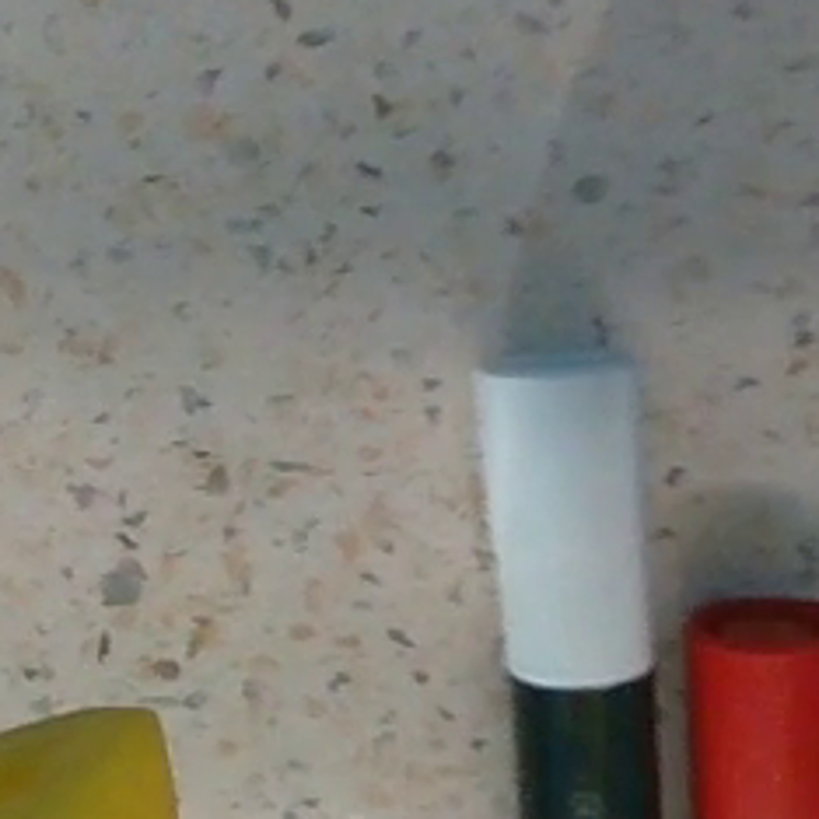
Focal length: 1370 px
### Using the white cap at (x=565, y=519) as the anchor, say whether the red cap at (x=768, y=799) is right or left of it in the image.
Right

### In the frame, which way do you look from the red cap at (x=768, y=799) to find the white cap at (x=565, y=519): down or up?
Up

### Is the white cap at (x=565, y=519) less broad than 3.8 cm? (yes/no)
Yes

